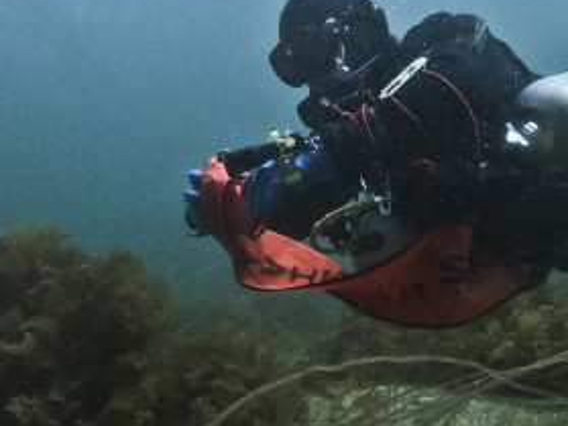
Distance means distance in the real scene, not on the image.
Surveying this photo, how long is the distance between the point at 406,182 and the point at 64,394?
2.09 meters

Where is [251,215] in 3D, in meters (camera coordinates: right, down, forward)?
(-0.10, 0.00, 2.94)

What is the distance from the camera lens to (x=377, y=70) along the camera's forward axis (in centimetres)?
380

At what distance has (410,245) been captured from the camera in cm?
313

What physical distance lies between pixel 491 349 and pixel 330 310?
420cm

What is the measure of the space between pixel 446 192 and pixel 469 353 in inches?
82.6

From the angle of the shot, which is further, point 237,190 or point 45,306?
point 45,306

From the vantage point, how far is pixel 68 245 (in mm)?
4860

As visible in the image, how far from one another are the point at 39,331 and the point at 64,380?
0.31m

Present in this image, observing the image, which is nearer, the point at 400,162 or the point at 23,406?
the point at 400,162

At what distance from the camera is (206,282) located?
10264 millimetres

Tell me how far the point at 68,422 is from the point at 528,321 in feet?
10.3

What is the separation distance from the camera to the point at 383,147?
9.71 feet

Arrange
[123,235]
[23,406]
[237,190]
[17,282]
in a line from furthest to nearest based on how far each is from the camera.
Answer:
[123,235] > [17,282] > [23,406] > [237,190]

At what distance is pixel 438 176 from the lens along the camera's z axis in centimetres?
309

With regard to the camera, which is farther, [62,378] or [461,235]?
[62,378]

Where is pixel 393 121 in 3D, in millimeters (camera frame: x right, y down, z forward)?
(542, -436, 2948)

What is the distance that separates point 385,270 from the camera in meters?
2.92

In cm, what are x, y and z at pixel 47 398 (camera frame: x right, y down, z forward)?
(-111, 92, 367)

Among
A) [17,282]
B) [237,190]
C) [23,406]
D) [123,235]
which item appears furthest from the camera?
[123,235]

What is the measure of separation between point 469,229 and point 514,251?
34 cm

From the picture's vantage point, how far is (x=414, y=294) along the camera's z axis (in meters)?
3.07

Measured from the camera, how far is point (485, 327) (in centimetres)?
493
